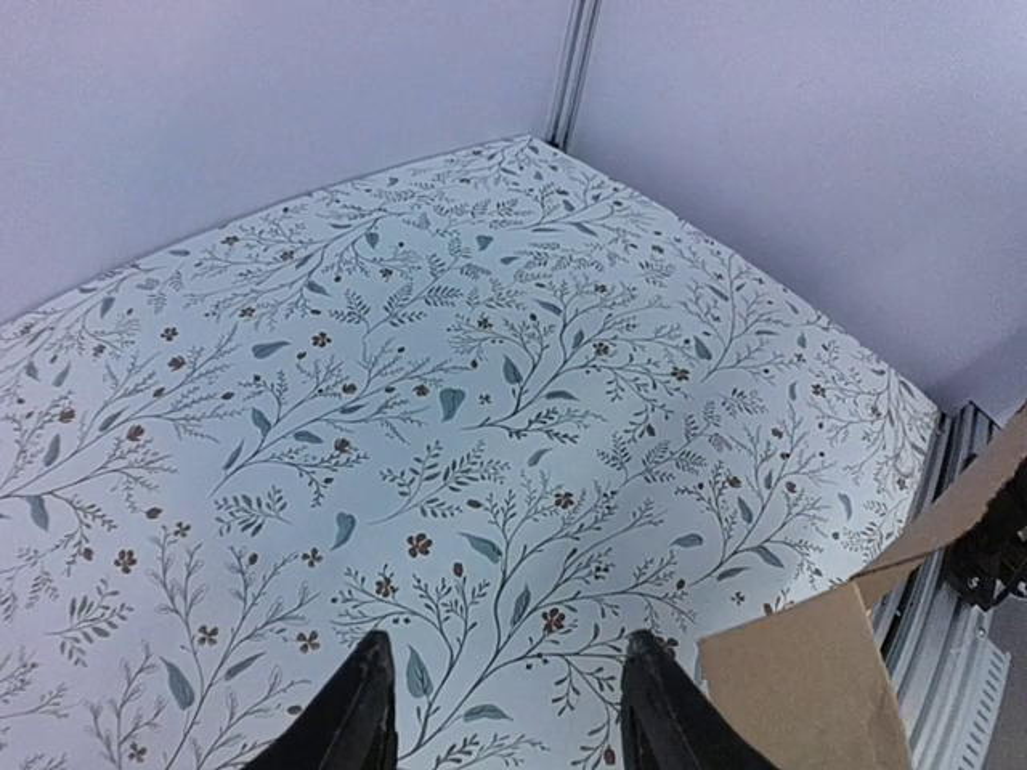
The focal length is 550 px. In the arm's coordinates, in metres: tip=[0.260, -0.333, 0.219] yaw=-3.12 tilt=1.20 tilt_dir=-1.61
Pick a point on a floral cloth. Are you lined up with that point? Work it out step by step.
Floral cloth: at (466, 405)
Spot straight below the gripper: (442, 749)
Offset right in the image ≈ 0.001 m
Offset up in the image ≈ 0.247 m
Image right, in the arm's axes = (cos(yaw), sin(yaw)) = (cos(-3.12), sin(-3.12)) = (-1.000, -0.022)
Image up, in the arm's axes = (-sin(yaw), cos(yaw)) = (0.022, -1.000)
Move = offset right × image right + offset up × image up = 0.001 × (-1.000, -0.022) + 0.247 × (0.022, -1.000) = (0.004, -0.247) m
New position = tip + move = (0.260, -0.333) + (0.004, -0.247) = (0.264, -0.580) m
Length of the move = √(0.004² + (-0.247)²) = 0.247 m
Lined up (within 0.02 m)? 0.247 ≥ 0.02, so no
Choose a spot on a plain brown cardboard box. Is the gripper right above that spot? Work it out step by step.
Plain brown cardboard box: at (796, 677)
Spot straight below the gripper: (442, 749)
Offset right in the image ≈ 0.101 m
Offset up in the image ≈ 0.003 m
Image right, in the arm's axes = (cos(yaw), sin(yaw)) = (cos(-3.12), sin(-3.12)) = (-1.000, -0.022)
Image up, in the arm's axes = (-sin(yaw), cos(yaw)) = (0.022, -1.000)
Move = offset right × image right + offset up × image up = 0.101 × (-1.000, -0.022) + 0.003 × (0.022, -1.000) = (-0.101, -0.005) m
New position = tip + move = (0.260, -0.333) + (-0.101, -0.005) = (0.159, -0.338) m
Length of the move = √((-0.101)² + (-0.005)²) = 0.101 m
Lined up (within 0.02 m)? 0.101 ≥ 0.02, so no
